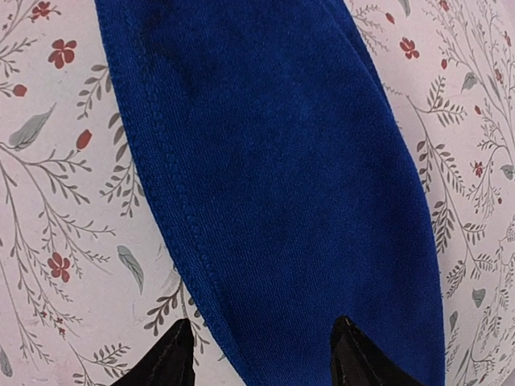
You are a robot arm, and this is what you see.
<question>TCP to the towel @ [282, 177], side/vertical/depth components?</question>
<answer>Right 0.4 in, up 1.6 in, forward 2.1 in</answer>
